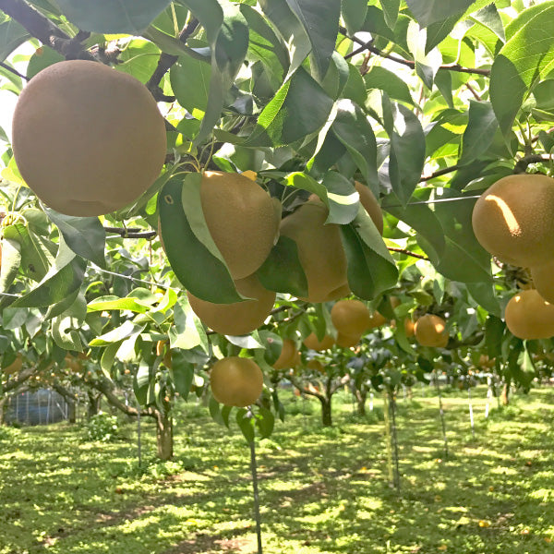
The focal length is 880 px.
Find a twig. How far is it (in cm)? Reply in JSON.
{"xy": [409, 62], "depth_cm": 126.7}
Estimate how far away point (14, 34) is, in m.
1.147
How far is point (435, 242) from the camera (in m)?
1.265
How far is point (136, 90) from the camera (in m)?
1.060
